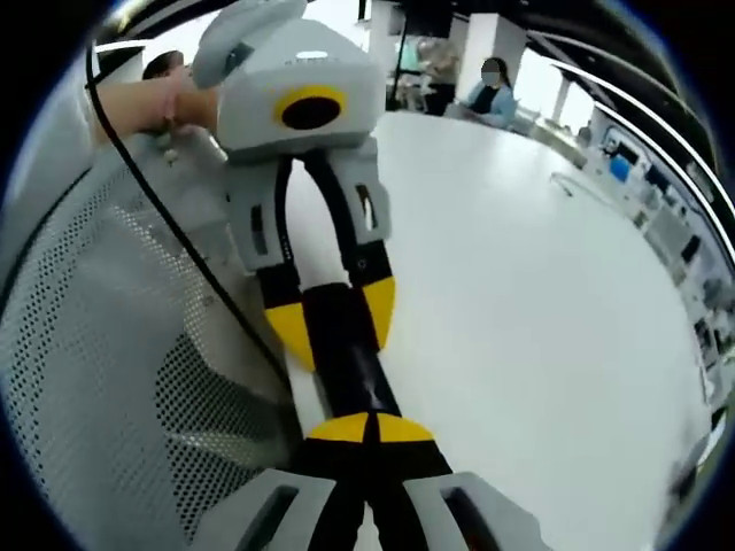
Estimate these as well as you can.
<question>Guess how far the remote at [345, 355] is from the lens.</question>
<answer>14.2 centimeters from the camera.</answer>
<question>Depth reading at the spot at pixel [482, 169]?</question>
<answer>Approximately 37.1 centimeters.</answer>
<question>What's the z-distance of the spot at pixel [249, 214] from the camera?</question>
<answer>11.0 centimeters or so.</answer>
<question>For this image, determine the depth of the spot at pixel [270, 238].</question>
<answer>Its depth is about 11.6 centimeters.</answer>
